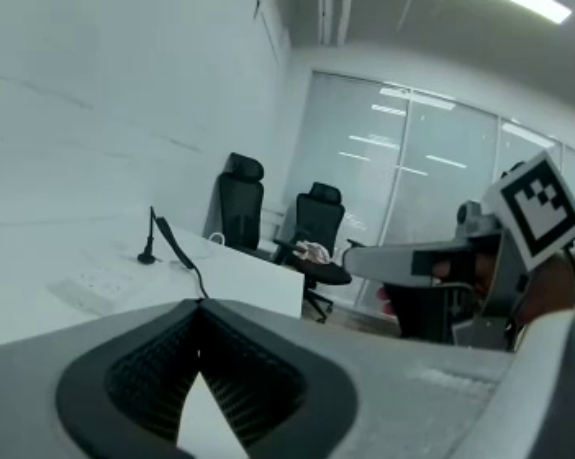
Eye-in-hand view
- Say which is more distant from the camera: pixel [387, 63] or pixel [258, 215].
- pixel [387, 63]
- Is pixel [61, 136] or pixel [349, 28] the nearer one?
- pixel [61, 136]
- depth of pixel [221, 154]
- 1.37 m
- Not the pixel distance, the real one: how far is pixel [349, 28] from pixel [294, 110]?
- 1.25 m
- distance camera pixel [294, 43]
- 2.44 m
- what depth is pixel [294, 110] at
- 2.54 m
